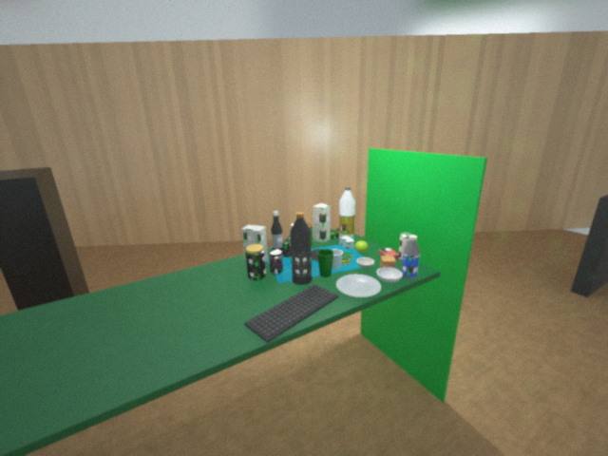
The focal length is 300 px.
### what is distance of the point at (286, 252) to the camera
1.55 metres

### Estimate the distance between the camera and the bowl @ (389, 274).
1.34 metres

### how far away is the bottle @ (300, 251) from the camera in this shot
1.24 metres

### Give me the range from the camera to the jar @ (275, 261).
1.35 metres

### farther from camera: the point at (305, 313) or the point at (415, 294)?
the point at (415, 294)

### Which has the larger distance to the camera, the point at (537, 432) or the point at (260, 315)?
the point at (537, 432)

